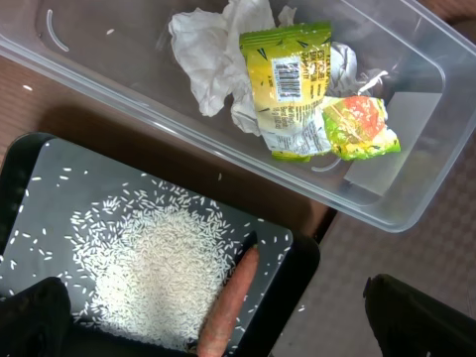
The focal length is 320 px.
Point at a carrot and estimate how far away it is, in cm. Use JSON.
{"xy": [222, 318], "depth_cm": 31.2}
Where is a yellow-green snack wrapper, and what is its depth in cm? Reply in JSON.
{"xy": [286, 53], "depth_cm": 20.3}
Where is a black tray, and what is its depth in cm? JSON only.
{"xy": [41, 153], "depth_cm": 26.6}
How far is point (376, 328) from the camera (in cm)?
8.9
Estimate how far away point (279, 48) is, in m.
0.203
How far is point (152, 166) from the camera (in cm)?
28.7
